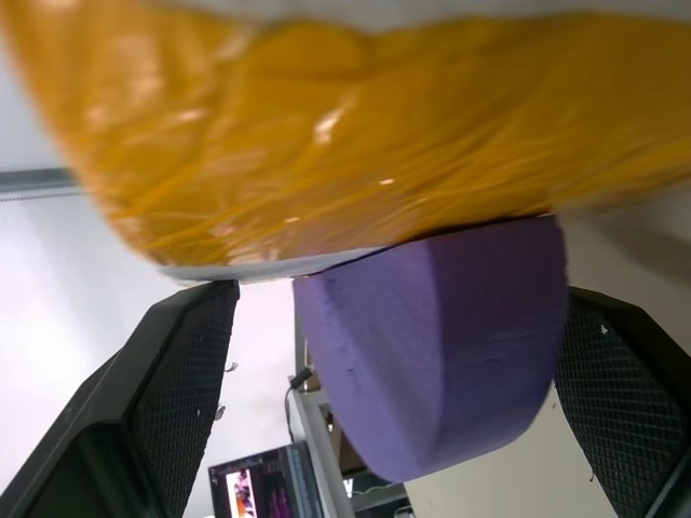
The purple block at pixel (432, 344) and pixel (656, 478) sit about 39 mm from each other.
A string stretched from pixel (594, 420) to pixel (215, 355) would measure 71 mm.
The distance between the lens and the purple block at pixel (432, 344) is 66 mm.
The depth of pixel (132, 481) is 60 mm.
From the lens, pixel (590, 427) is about 77 mm away.
